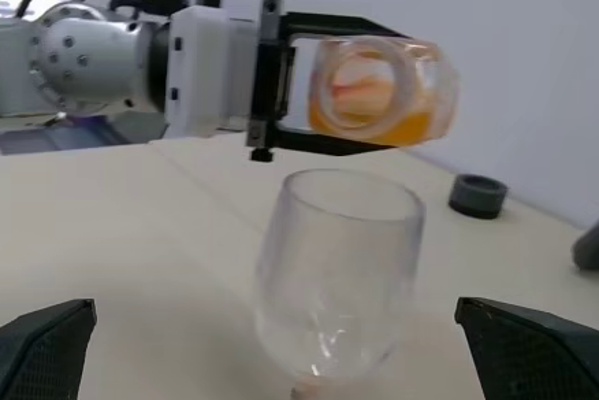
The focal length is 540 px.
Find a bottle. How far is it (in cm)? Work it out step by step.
Location: (380, 91)
Edge pixels: (311, 84), (455, 97)
Size in pixels = sqrt((455 - 311)^2 + (97 - 84)^2) = 145 px
True size ≈ 6.2 cm
Depth = focal length * true size / size in pixels = 540 * 6.2 / 145 = 23.1 cm
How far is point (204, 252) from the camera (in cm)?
47.2
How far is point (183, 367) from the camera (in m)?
0.34
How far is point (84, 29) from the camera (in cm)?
26.8
